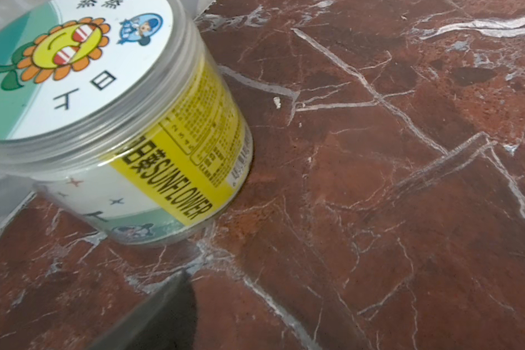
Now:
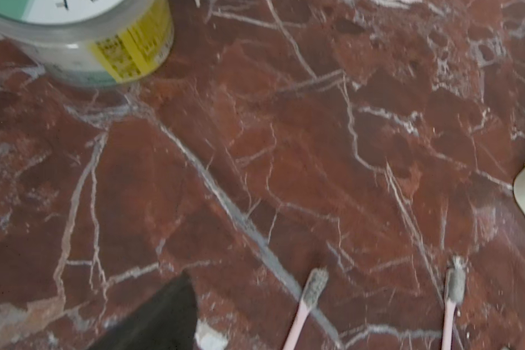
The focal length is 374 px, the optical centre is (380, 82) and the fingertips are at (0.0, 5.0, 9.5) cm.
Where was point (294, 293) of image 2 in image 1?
out of view
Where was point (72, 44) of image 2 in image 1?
[88, 165]
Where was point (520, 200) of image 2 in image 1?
out of view
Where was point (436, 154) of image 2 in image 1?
out of view
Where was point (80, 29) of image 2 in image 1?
[86, 132]
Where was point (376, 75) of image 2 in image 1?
out of view
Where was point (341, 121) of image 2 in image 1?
[506, 207]
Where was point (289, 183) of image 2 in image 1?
[453, 338]
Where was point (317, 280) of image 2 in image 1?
out of view
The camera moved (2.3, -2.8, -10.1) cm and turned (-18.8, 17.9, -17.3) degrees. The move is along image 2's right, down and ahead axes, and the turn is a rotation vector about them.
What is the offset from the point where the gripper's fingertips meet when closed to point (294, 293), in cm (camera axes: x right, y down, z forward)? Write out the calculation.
Match in image 1: out of view, so can't triangulate
Depth: about 25.1 cm
Right of the camera: about -5.8 cm
Down from the camera: about 13.2 cm
From the fingertips = (right, down, depth) - fingertips = (-5.8, 13.2, 25.1) - (0.0, 5.0, 9.5) = (-5.8, 8.2, 15.6) cm
Between the fingers? no
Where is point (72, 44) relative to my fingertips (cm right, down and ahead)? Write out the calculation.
Match in image 1: (88, 165)
Lens distortion: small
Without the rotation = (88, 165) rotated by (18.8, -17.9, 17.3) degrees = (-180, -104)
Disparity in x = -180 - 72 = -252 px
Pixels from centre = -180 - 380 = -560 px
Depth = (focal length * move right - pixels from centre * move ahead) / disparity = (374 * 2.3 - (-560) * (-10.1)) / (-252) = (860.2 - 5656) / (-252) = -4795.8 / (-252) = 19.0 cm
Right of the camera = (x - centre x) * depth / focal length = (72 - 380) * 19.0 / 374 = -15.6 cm
Down from the camera = (y - centre y) * depth / focal length = (44 - 82) * 19.0 / 374 = -1.9 cm
From the fingertips = (right, down, depth) - fingertips = (-15.6, -1.9, 19.0) - (0.0, 5.0, 9.5) = (-15.6, -6.9, 9.5) cm
Between the fingers? no
